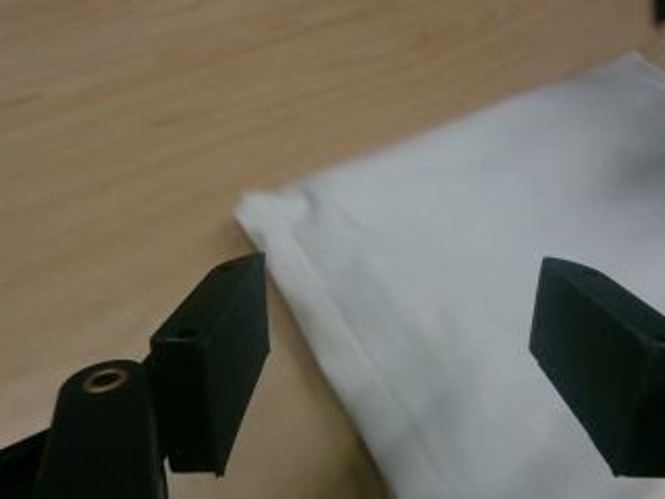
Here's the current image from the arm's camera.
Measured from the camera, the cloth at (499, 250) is 7.8in away.
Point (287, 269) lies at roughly 7.0in from the camera.
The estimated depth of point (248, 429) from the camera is 5.7in.
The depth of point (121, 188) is 8.1in.
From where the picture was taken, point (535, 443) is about 5.6in away.
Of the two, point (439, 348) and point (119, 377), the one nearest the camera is point (119, 377).
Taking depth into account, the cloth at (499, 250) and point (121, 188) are 6.8in apart.
